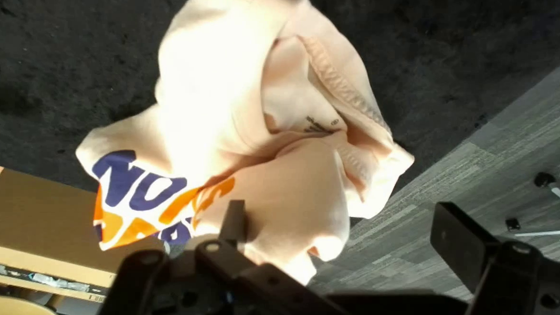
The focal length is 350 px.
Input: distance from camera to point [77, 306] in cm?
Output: 120.0cm
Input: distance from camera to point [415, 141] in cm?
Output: 25.5cm
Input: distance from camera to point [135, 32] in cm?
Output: 20.7cm
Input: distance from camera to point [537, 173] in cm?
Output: 139.3cm
